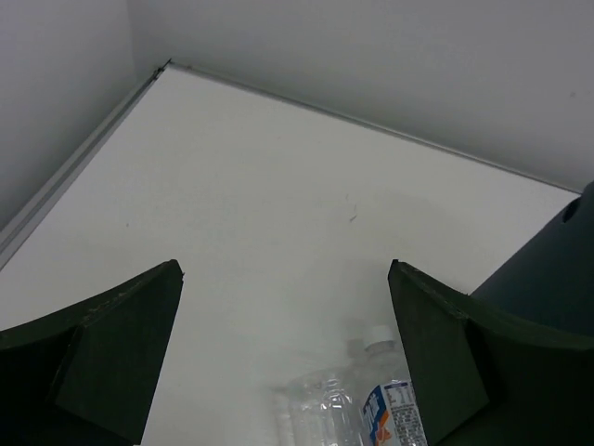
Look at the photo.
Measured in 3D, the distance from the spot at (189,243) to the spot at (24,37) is thirteen inches.
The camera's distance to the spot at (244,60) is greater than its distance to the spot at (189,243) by nine inches.
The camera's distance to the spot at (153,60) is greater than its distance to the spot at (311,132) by four inches.
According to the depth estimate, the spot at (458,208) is twenty-two inches from the camera.
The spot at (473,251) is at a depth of twenty inches.
